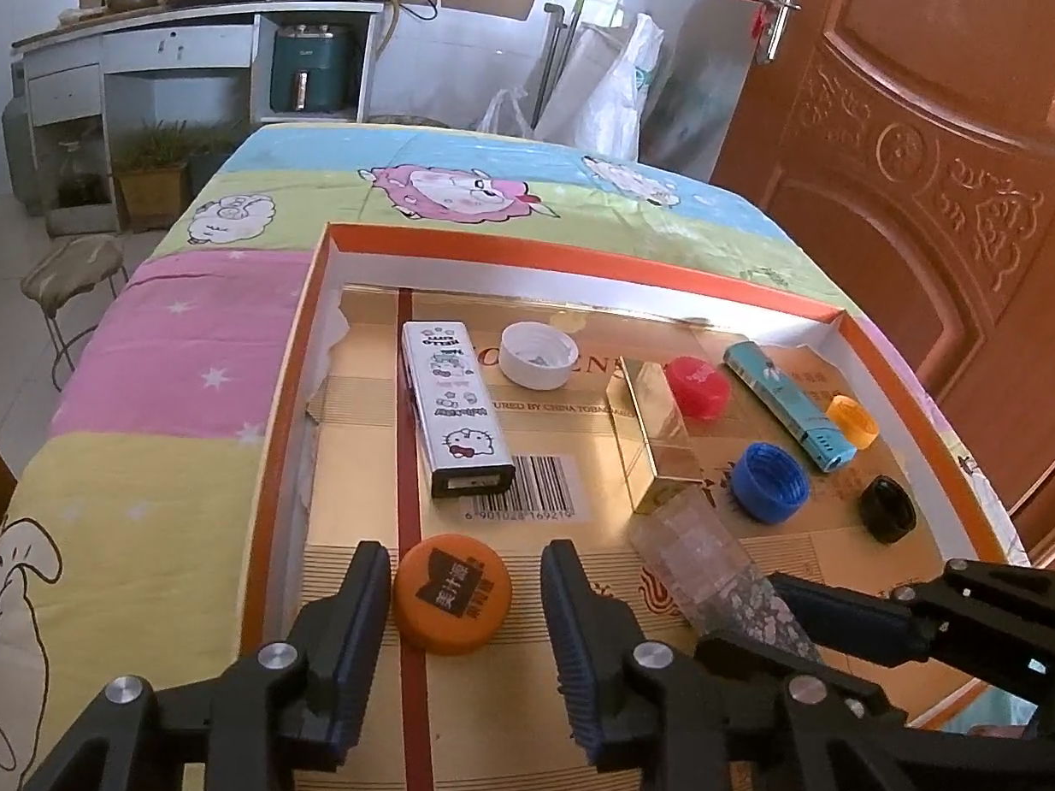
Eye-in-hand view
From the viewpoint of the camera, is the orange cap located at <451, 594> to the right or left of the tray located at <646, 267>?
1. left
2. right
1
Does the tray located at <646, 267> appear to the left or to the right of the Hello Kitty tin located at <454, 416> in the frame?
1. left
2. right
2
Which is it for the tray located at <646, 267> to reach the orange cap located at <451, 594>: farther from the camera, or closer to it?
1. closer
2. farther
1
